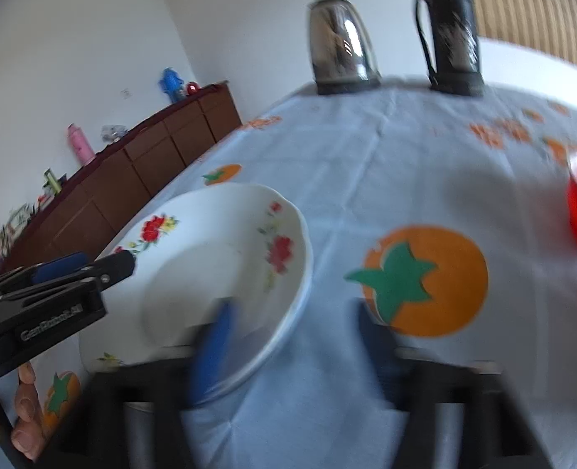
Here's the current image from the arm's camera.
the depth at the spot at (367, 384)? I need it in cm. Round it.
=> The camera is 11 centimeters from the spot at (367, 384).
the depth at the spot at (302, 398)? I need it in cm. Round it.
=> Its depth is about 11 centimeters.
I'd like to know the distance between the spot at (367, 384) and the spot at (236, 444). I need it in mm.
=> approx 77 millimeters
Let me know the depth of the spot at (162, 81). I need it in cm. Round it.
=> 193 centimeters, roughly.
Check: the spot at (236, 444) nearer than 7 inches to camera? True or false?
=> true
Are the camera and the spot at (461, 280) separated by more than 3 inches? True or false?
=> true
